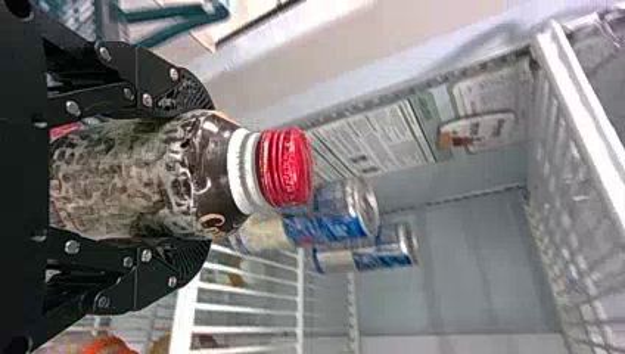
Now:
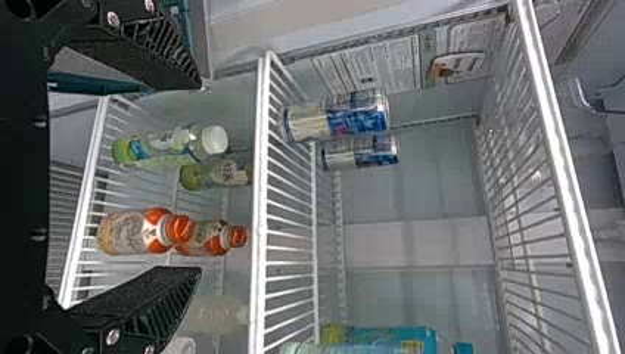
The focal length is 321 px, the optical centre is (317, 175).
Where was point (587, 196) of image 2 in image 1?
out of view
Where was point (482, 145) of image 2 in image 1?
[538, 225]
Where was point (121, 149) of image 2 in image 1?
hidden
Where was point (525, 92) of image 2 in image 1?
[584, 176]
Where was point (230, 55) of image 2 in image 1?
hidden
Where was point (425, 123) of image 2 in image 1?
[454, 199]
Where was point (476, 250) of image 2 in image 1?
out of view
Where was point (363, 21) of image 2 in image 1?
[325, 92]
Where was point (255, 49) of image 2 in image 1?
hidden
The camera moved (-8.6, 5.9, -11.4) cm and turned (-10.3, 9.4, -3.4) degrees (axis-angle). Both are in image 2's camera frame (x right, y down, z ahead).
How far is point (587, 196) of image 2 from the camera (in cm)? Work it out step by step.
Same point in image 1: out of view, so can't triangulate
Estimated depth ≈ 53.6 cm
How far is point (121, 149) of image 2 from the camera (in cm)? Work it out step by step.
Same point in image 1: hidden, so can't triangulate
Estimated depth ≈ 48.3 cm
